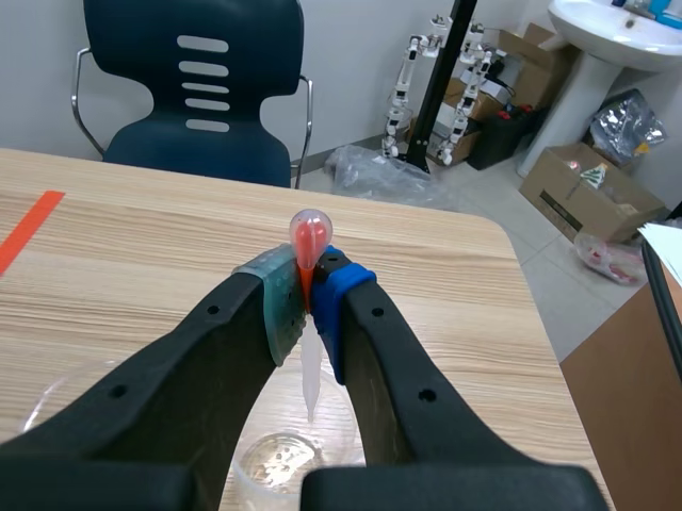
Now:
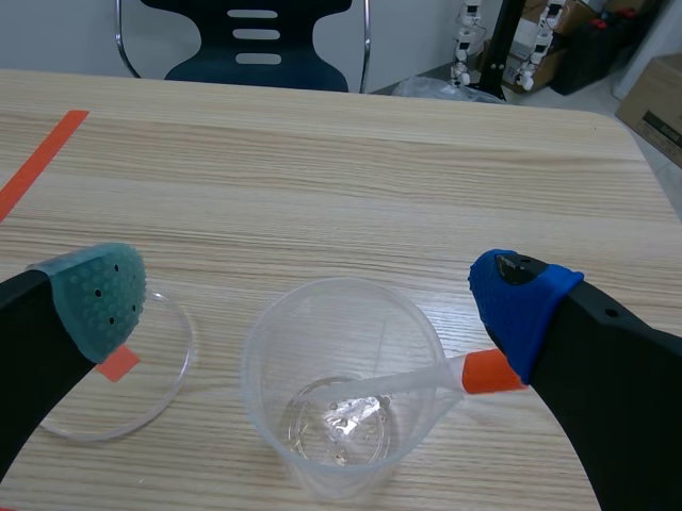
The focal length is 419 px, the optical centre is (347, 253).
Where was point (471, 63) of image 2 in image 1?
[400, 136]
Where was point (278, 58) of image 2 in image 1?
[226, 126]
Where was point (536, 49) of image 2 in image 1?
[454, 131]
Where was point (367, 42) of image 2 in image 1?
[309, 123]
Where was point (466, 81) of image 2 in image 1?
[394, 153]
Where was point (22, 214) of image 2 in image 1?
[5, 289]
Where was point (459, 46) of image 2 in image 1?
[390, 122]
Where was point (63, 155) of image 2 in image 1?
[42, 234]
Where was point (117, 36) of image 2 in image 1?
[73, 97]
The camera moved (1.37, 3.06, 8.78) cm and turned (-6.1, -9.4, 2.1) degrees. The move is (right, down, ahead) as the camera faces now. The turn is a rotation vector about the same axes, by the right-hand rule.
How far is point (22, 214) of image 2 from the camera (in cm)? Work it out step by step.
In image 1: (5, 289)
Lens distortion: too large to triangulate
Estimated depth ≈ 31.2 cm
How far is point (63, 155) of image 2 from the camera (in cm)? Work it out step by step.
In image 1: (42, 234)
Lens distortion: small
Without the rotation = (42, 234) rotated by (6.1, 9.4, -2.1) degrees = (133, 202)
Parallax in x = 133 − 63 = 70 px
Pixels from centre = 133 − 347 = -214 px
Depth = (focal length × move right − pixels from centre × move ahead) ÷ parallax = (419 × 1.37 − (-214) × 8.78) ÷ 70 = (574.03 − (-1878.92)) ÷ 70 = 2452.95 ÷ 70 = 35.0 cm
